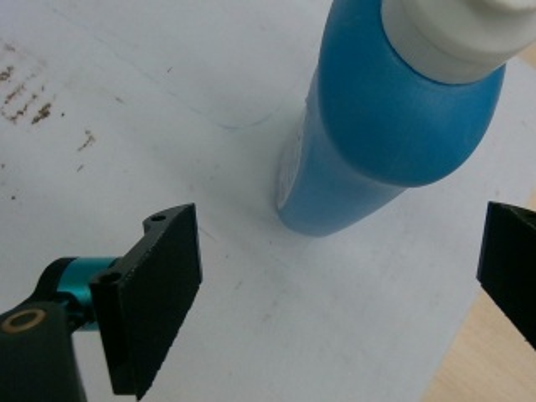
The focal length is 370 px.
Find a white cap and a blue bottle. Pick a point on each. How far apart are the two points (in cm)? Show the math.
White cap: pixel (466, 34), depth ≈ 7.1 cm
Blue bottle: pixel (382, 126), depth ≈ 9.2 cm
Gap in the image plane ≈ 1.8 cm
Depth gap = 9.2 − 7.1 = 2.1 cm
Distance = √(gap in the image plane² + depth gap²) = √(1.8² + 2.1²) = 2.8 cm
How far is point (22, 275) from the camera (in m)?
0.22
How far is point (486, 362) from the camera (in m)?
0.26
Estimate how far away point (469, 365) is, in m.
0.25
